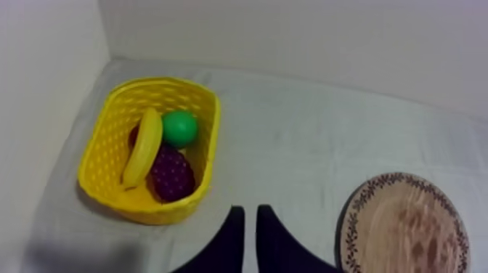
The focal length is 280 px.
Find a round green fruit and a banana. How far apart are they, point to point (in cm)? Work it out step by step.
Round green fruit: at (179, 128), depth ≈ 44.7 cm
Banana: at (143, 148), depth ≈ 41.0 cm
Difference in the image plane ≈ 5.8 cm
Depth difference = 44.7 − 41.0 = 3.7 cm
Straight-line distance = √(difference in the image plane² + depth difference²) = √(5.8² + 3.7²) = 6.9 cm
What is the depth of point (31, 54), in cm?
36.3
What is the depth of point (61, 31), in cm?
43.4
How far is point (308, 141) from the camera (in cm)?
54.4
